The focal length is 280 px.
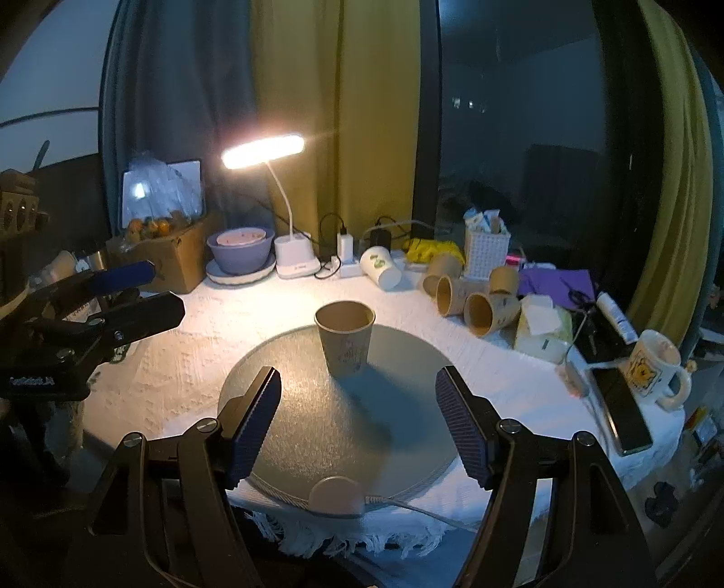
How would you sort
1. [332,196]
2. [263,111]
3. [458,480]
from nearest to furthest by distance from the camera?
[458,480], [263,111], [332,196]

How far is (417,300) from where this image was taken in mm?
532

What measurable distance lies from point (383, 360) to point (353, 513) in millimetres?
220

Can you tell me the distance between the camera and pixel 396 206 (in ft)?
2.067

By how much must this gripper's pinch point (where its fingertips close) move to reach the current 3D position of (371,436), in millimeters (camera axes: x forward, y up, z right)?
(139, -112, 14)

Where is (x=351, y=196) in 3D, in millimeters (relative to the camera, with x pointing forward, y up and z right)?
(611, 231, -14)

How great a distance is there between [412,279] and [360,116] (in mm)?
383

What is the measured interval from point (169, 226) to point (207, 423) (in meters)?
0.596

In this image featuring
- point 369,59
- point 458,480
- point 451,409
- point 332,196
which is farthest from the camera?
point 332,196

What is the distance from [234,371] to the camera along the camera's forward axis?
13.73 inches

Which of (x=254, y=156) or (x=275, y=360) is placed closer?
(x=275, y=360)

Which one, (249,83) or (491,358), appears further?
(249,83)

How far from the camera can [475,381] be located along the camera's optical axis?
33.6 centimetres

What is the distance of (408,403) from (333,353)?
0.353 ft

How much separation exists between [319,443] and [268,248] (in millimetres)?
464

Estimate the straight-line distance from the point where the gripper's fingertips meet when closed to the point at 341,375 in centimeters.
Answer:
22.4

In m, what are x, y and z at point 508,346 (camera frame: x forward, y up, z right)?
(0.395, -0.079, 0.243)

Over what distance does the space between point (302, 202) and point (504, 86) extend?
2.262ft

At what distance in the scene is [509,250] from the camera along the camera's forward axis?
1.919 feet

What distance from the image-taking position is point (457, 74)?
526 millimetres

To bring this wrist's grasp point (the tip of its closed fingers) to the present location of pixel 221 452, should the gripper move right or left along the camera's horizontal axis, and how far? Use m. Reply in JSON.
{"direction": "left", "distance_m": 0.040}

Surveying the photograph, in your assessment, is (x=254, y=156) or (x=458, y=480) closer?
(x=458, y=480)

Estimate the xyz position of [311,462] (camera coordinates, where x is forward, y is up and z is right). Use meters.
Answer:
(0.238, -0.165, -0.045)

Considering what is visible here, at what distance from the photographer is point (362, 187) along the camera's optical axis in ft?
1.966

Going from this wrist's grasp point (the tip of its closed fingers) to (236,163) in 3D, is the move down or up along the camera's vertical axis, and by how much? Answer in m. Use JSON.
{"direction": "up", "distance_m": 0.280}

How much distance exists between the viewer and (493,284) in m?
0.488

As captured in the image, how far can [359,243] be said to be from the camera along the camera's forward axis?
0.658 m
